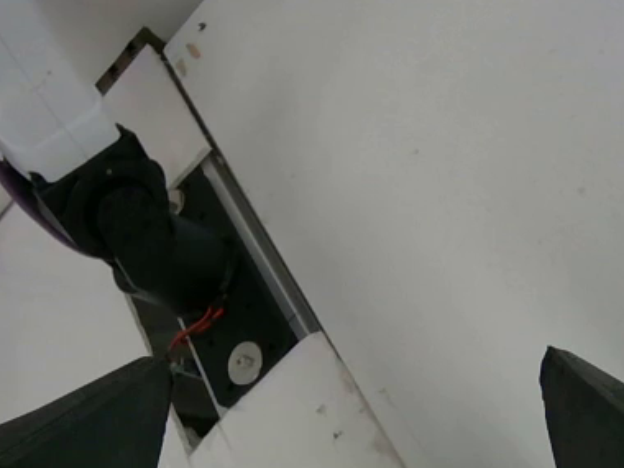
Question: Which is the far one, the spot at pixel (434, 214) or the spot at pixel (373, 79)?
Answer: The spot at pixel (373, 79).

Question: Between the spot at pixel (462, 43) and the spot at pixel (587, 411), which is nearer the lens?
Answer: The spot at pixel (587, 411).

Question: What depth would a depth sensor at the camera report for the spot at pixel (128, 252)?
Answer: Roughly 39.6 centimeters.

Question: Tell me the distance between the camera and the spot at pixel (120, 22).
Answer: Roughly 67.1 centimeters.

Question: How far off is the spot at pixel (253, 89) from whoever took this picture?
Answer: Roughly 54.3 centimeters.

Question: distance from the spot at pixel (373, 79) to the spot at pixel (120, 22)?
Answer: Roughly 32.8 centimeters.

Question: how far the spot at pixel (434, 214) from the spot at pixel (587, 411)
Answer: Roughly 27.9 centimeters.

